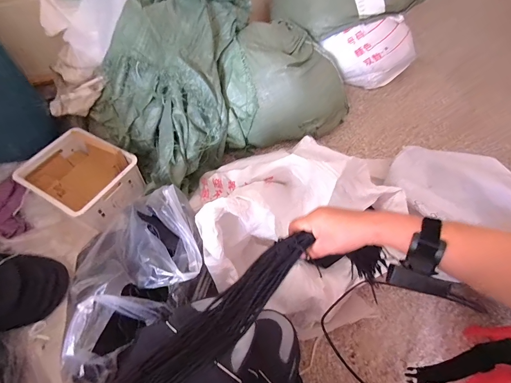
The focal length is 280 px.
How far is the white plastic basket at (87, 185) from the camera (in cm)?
90.3
